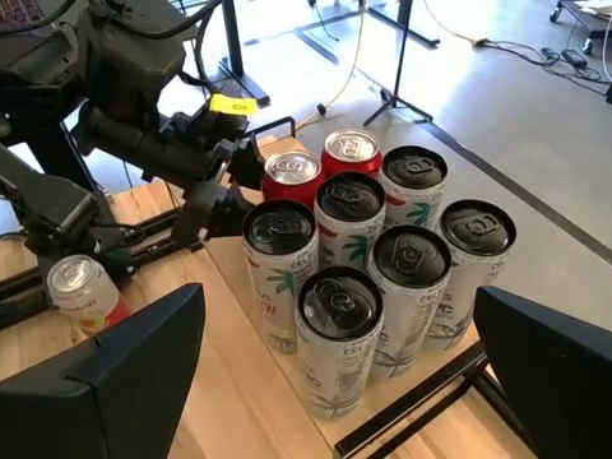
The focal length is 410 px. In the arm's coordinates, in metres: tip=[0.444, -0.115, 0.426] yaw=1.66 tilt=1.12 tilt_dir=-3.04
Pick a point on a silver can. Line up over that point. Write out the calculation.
Silver can: pixel (477, 227)
Spot straight below the gripper: (342, 451)
Gap right in the picture ~ 0.106 m
Gap up in the picture ~ 0.147 m
Picture right, in the arm's axes = (cos(yaw), sin(yaw)) = (cos(1.66), sin(1.66)) = (-0.089, 0.996)
Picture up, in the arm's axes = (-sin(yaw), cos(yaw)) = (-0.996, -0.089)
Move = gap right * picture right + gap up * picture up = 0.106 * (-0.089, 0.996) + 0.147 * (-0.996, -0.089) = (-0.156, 0.092) m
New position = tip + move = (0.444, -0.115) + (-0.156, 0.092) = (0.288, -0.023) m
Length of the move = sqrt((-0.156)**2 + 0.092**2) = 0.181 m
Lined up before moving (within 0.02 m)? 0.181 >= 0.02, so no
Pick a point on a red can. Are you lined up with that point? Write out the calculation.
Red can: pixel (352, 154)
Spot straight below the gripper: (342, 451)
Gap right in the picture ~ 0.024 m
Gap up in the picture ~ 0.272 m
Picture right, in the arm's axes = (cos(yaw), sin(yaw)) = (cos(1.66), sin(1.66)) = (-0.089, 0.996)
Picture up, in the arm's axes = (-sin(yaw), cos(yaw)) = (-0.996, -0.089)
Move = gap right * picture right + gap up * picture up = 0.024 * (-0.089, 0.996) + 0.272 * (-0.996, -0.089) = (-0.273, 0.000) m
New position = tip + move = (0.444, -0.115) + (-0.273, 0.000) = (0.171, -0.115) m
Length of the move = sqrt((-0.273)**2 + 0.000**2) = 0.273 m
Lined up (within 0.02 m)? 0.273 >= 0.02, so no
